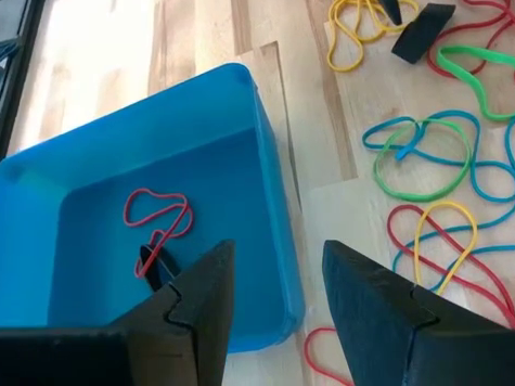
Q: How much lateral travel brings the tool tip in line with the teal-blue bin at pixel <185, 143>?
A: I'd say 6.6 cm left.
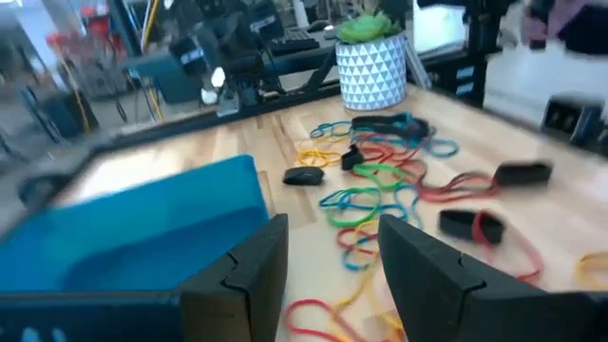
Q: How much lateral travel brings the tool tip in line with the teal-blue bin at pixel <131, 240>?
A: I'd say 19.0 cm left.
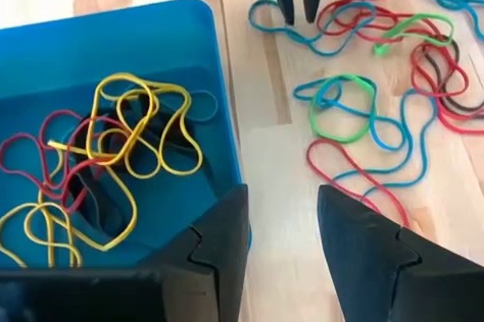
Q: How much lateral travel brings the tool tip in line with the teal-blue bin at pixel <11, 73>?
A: I'd say 20.3 cm left.
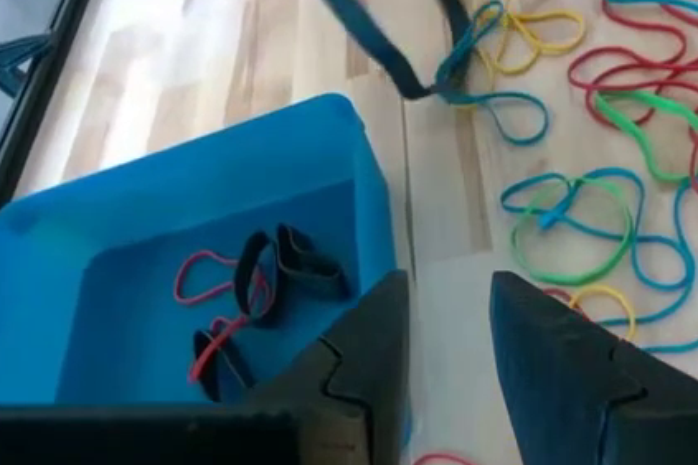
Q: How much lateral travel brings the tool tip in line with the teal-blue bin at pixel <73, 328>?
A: I'd say 23.3 cm left.
